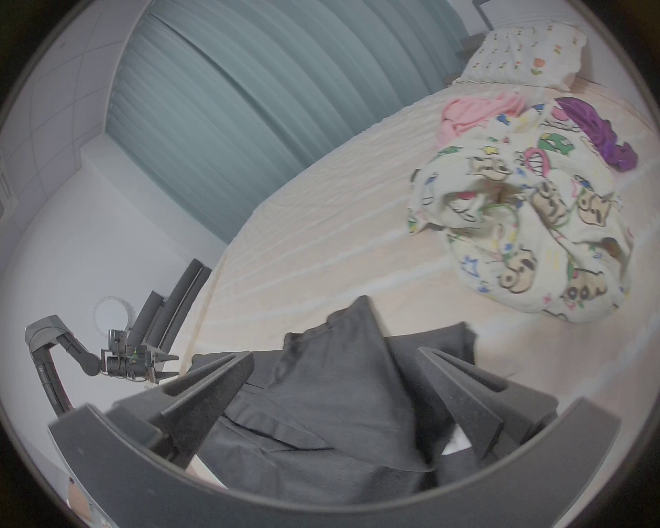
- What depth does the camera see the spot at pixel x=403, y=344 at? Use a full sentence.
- From the lens, the spot at pixel x=403, y=344 is about 0.142 metres away.
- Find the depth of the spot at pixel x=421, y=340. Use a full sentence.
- The distance between the lens and the spot at pixel x=421, y=340 is 0.133 metres.
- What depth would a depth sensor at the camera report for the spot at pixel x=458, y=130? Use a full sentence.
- Seen from the camera, the spot at pixel x=458, y=130 lies at a depth of 0.205 metres.
